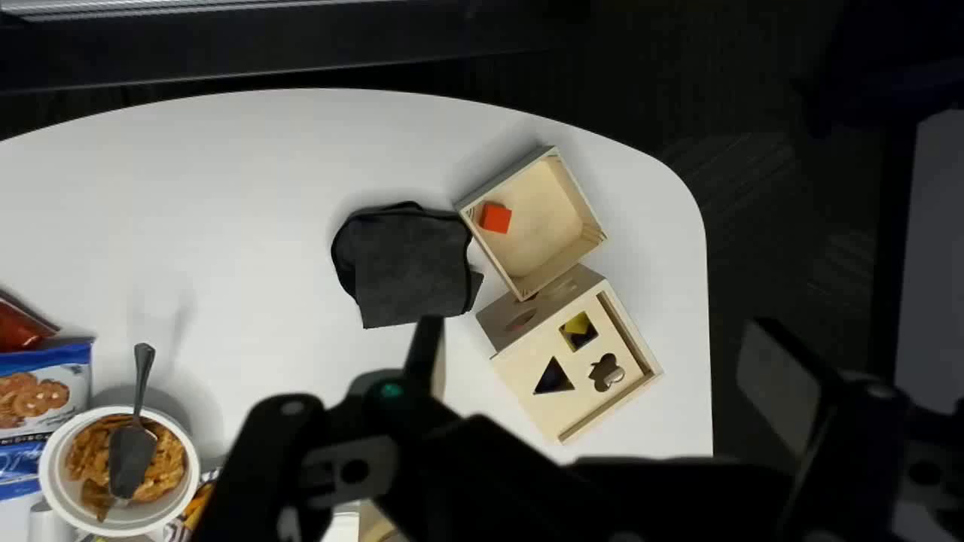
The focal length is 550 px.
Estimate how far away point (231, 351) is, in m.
0.655
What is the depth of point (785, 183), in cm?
158.7
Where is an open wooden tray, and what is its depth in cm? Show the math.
Pixel: (545, 219)
Endpoints: (501, 174), (567, 271)
Size in pixels = sqrt((567 - 501)^2 + (271 - 174)^2) = 117 px
Real size: about 13.9 cm
Distance = focal length * real size / size in pixels = 550 * 13.9 / 117 = 65.3 cm
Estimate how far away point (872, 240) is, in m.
1.685
